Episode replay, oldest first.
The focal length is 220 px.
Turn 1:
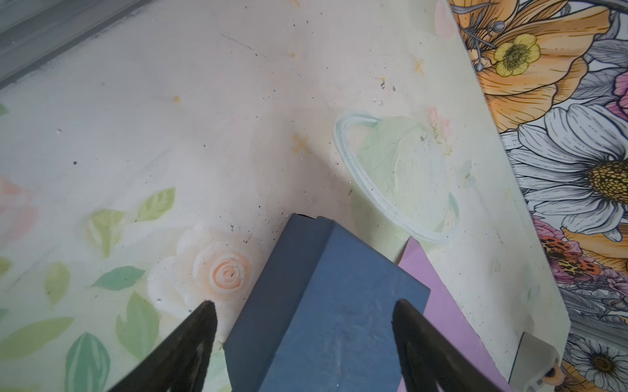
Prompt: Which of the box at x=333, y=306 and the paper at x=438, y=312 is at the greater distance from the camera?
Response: The paper sits farther back.

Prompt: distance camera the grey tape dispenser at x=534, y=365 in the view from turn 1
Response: I'd estimate 0.457m.

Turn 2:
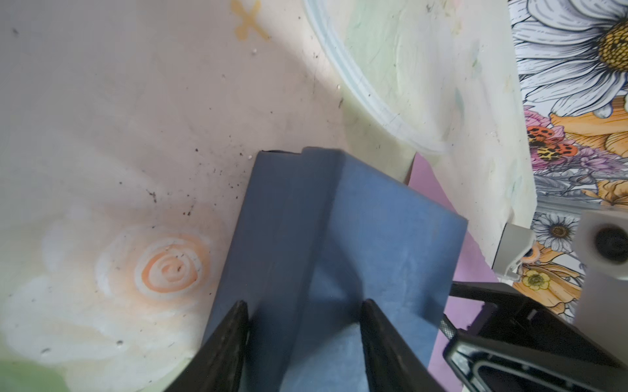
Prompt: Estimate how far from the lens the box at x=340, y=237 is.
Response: 0.081m from the camera.

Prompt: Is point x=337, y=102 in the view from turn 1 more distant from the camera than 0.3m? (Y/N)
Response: N

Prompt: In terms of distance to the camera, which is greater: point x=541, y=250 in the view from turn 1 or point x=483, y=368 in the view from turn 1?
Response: Point x=541, y=250 in the view from turn 1 lies farther out.

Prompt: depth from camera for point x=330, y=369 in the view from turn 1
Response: Roughly 0.155m from the viewpoint.

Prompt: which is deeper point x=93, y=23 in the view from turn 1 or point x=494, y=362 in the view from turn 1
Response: Point x=494, y=362 in the view from turn 1, I'd say.

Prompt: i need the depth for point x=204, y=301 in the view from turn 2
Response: 0.131m.

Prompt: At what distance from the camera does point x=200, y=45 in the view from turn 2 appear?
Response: It's 0.110m away.

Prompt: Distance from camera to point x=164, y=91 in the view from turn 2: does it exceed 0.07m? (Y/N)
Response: Y

